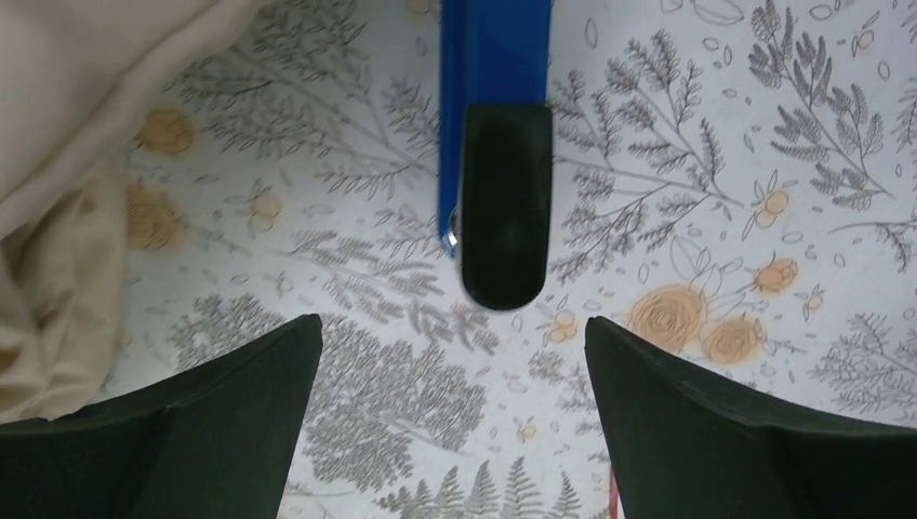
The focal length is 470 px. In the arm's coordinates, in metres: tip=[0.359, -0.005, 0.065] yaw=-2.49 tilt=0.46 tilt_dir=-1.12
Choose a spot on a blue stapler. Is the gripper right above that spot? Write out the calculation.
Blue stapler: pixel (494, 114)
Where the gripper would land: (442, 251)
Error right in the image ≈ 0.012 m
Error up in the image ≈ 0.064 m
Image right, in the arm's axes = (cos(yaw), sin(yaw)) = (cos(-2.49), sin(-2.49)) = (-0.795, -0.606)
Image up, in the arm's axes = (-sin(yaw), cos(yaw)) = (0.606, -0.795)
Move = error right × image right + error up × image up = 0.012 × (-0.795, -0.606) + 0.064 × (0.606, -0.795) = (0.029, -0.058) m
New position = tip + move = (0.359, -0.005) + (0.029, -0.058) = (0.388, -0.063) m
Distance to move = √(0.029² + (-0.058)²) = 0.065 m
Lined up (within 0.02 m)? 0.065 ≥ 0.02, so no
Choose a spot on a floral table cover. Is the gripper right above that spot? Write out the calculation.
Floral table cover: pixel (733, 103)
Where the gripper would land: (442, 251)
Error right in the image ≈ 0.118 m
Error up in the image ≈ 0.061 m
Image right, in the arm's axes = (cos(yaw), sin(yaw)) = (cos(-2.49), sin(-2.49)) = (-0.795, -0.606)
Image up, in the arm's axes = (-sin(yaw), cos(yaw)) = (0.606, -0.795)
Move = error right × image right + error up × image up = 0.118 × (-0.795, -0.606) + 0.061 × (0.606, -0.795) = (-0.057, -0.120) m
New position = tip + move = (0.359, -0.005) + (-0.057, -0.120) = (0.302, -0.125) m
Distance to move = √((-0.057)² + (-0.120)²) = 0.133 m
Lined up (within 0.02 m)? 0.133 ≥ 0.02, so no
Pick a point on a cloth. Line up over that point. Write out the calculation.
Cloth: pixel (93, 54)
Where the gripper would land: (442, 251)
Error right in the image ≈ -0.072 m
Error up in the image ≈ 0.079 m
Image right, in the arm's axes = (cos(yaw), sin(yaw)) = (cos(-2.49), sin(-2.49)) = (-0.795, -0.606)
Image up, in the arm's axes = (-sin(yaw), cos(yaw)) = (0.606, -0.795)
Move = error right × image right + error up × image up = -0.072 × (-0.795, -0.606) + 0.079 × (0.606, -0.795) = (0.105, -0.019) m
New position = tip + move = (0.359, -0.005) + (0.105, -0.019) = (0.464, -0.024) m
Distance to move = √(0.105² + (-0.019)²) = 0.107 m
Lined up to begin with (within 0.02 m)? 0.107 ≥ 0.02, so no
